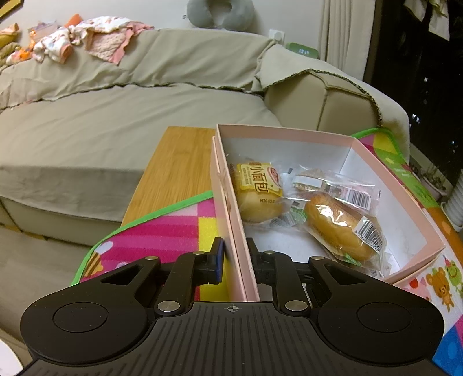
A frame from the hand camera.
(1) How wide must the gripper open to fit around the yellow label?
Solution: Around 3.8cm across.
(2) From the camera's point of view, which is nearer: the grey neck pillow or the yellow label?
Solution: The closer one is the yellow label.
(3) Distance from the grey neck pillow located at column 238, row 18 to the wooden board located at column 176, row 174?
Solution: That's roughly 92.4cm.
